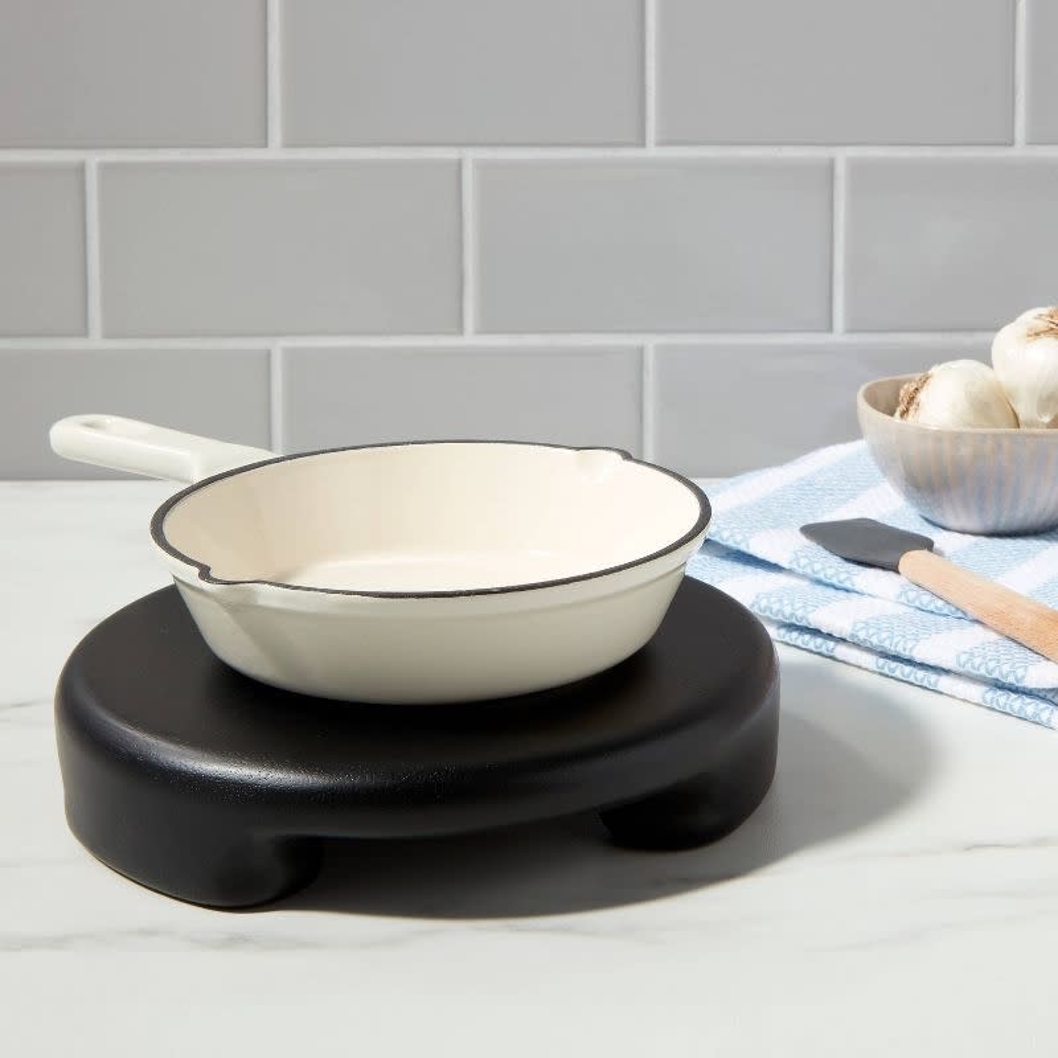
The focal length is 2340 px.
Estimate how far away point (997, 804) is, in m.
0.66
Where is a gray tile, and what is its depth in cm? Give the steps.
Pixel: (281, 246)
Opposite edges: (103, 249), (458, 246)
Size in the image = √((458 - 103)² + (249 - 246)²) = 355 px
Physical size ≈ 15.5 cm
Distance = focal length · physical size / size in the image = 2340 · 15.5 / 355 = 102.2 cm
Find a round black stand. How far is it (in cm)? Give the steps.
Pixel: (400, 770)
Opposite edges: (66, 770), (775, 733)
Size in the image = √((775 - 66)² + (770 - 733)²) = 710 px
Physical size ≈ 18.3 cm
Distance = focal length · physical size / size in the image = 2340 · 18.3 / 710 = 60.3 cm
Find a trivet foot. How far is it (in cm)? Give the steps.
Pixel: (196, 857)
Opposite edges: (72, 828), (312, 878)
Size in the image = √((312 - 72)² + (878 - 828)²) = 245 px
Physical size ≈ 6.3 cm
Distance = focal length · physical size / size in the image = 2340 · 6.3 / 245 = 60.2 cm
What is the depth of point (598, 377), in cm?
104.1
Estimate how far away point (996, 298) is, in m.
1.03
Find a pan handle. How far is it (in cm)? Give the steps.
Pixel: (148, 447)
Opposite edges: (50, 434), (273, 458)
Size in the image = √((273 - 50)² + (458 - 434)²) = 224 px
Physical size ≈ 7.5 cm
Distance = focal length · physical size / size in the image = 2340 · 7.5 / 224 = 78.3 cm
